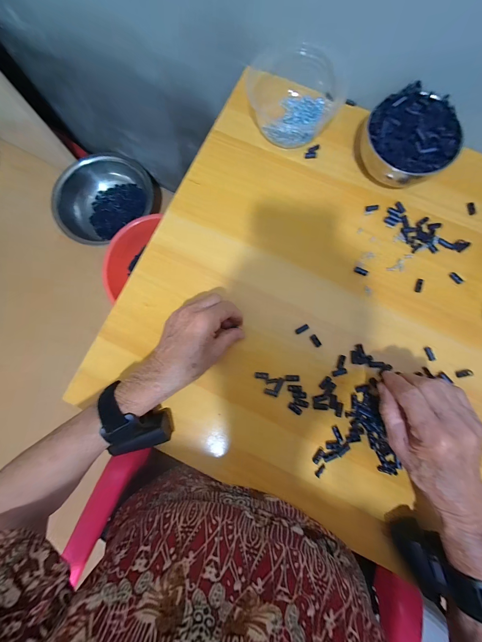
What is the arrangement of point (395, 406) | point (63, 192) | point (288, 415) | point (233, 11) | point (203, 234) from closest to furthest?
point (395, 406) → point (288, 415) → point (203, 234) → point (233, 11) → point (63, 192)

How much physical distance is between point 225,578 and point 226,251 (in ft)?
1.163

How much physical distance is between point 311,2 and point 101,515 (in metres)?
0.944

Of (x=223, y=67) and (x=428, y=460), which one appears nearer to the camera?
(x=428, y=460)

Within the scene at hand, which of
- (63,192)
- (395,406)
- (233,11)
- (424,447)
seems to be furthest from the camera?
(63,192)

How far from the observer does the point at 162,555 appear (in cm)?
22.1

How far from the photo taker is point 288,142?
361mm

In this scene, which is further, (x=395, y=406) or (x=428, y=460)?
(x=395, y=406)

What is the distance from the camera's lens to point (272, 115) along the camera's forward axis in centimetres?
38.4

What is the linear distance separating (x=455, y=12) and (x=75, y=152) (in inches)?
39.11

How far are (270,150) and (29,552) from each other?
0.540 m

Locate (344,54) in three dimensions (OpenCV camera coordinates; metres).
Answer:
(0.218, -0.561, 0.515)

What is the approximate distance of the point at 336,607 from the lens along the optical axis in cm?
21.3

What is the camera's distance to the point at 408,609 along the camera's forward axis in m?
0.306

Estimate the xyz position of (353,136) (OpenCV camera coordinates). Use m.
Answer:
(0.176, -0.288, 0.382)

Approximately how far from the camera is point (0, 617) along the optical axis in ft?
0.557

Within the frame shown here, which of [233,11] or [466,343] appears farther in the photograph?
[233,11]

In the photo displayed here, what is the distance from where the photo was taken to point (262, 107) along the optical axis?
0.385m

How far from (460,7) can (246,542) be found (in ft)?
2.715

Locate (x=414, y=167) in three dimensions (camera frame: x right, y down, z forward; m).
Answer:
(0.224, -0.198, 0.315)

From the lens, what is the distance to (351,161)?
1.239 feet

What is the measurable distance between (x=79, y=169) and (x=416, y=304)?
99.9 cm

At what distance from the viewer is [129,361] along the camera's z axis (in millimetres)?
344
